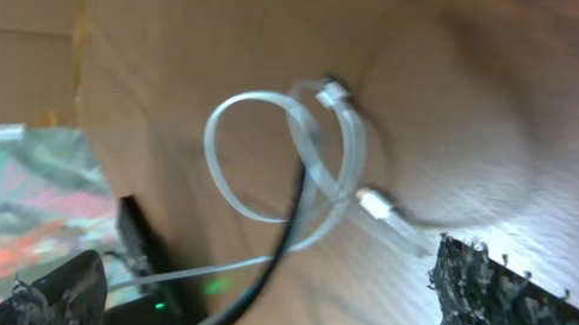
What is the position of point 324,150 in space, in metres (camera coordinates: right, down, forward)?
(0.024, -0.009, 0.277)

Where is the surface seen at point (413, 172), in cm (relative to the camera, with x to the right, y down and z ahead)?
(7.1, 0.5, 22.8)

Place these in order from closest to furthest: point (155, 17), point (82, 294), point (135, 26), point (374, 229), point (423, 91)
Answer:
point (82, 294) → point (423, 91) → point (374, 229) → point (155, 17) → point (135, 26)

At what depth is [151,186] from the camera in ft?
1.724

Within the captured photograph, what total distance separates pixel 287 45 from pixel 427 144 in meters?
0.132

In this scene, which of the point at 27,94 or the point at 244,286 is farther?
the point at 27,94

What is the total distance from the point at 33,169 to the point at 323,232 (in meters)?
0.829

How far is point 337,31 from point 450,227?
0.457ft

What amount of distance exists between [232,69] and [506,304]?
1.022 ft

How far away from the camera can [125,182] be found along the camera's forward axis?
1.994ft

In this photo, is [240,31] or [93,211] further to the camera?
[93,211]

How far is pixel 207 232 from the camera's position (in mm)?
419

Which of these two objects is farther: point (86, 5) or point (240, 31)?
point (86, 5)

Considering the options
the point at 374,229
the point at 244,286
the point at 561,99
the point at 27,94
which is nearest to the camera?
the point at 561,99

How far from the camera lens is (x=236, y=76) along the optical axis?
34.7 cm

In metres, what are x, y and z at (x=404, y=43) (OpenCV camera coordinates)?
(0.065, -0.068, 0.222)

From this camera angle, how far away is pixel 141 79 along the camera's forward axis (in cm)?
51.6

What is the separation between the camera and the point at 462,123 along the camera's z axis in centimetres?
20.4

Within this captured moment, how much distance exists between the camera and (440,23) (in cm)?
20.5

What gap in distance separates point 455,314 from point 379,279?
16.7 centimetres

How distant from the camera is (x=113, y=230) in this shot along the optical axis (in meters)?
1.093

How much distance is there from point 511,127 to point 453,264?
12.0 cm

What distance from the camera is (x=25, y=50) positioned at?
27.67 inches
